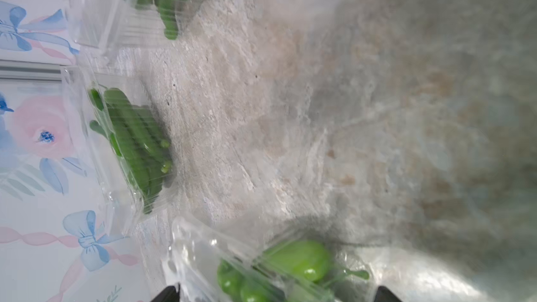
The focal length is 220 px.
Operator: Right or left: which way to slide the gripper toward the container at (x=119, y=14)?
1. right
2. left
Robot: 2
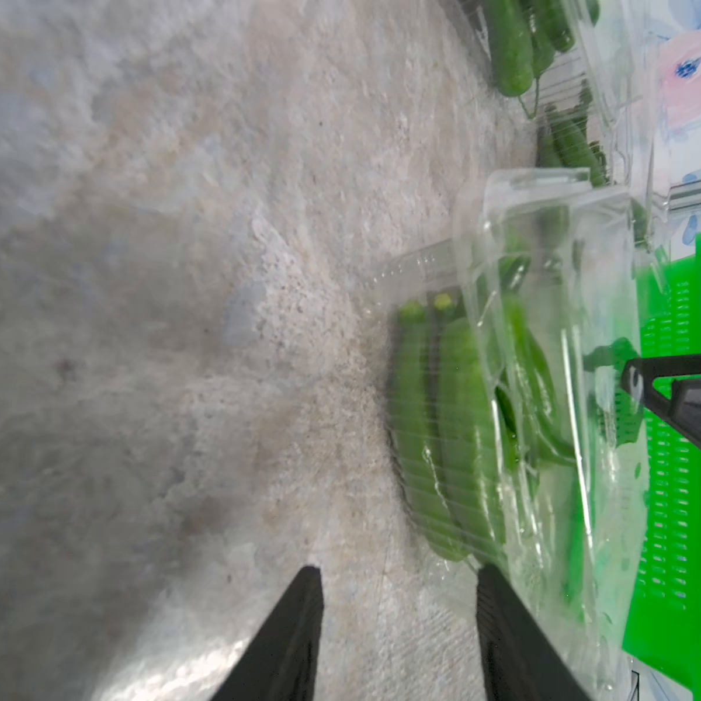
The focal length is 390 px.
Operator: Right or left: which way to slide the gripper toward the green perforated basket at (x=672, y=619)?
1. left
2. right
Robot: 2
